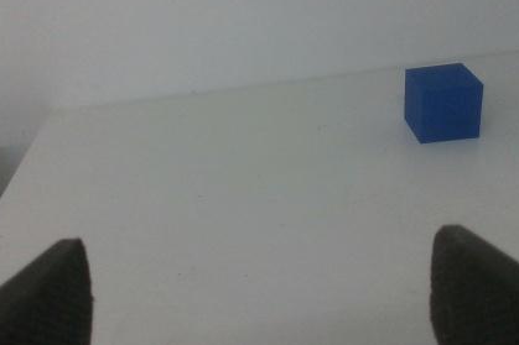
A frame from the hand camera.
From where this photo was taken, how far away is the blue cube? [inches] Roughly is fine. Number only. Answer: 19
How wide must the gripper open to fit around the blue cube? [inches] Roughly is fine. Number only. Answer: 3
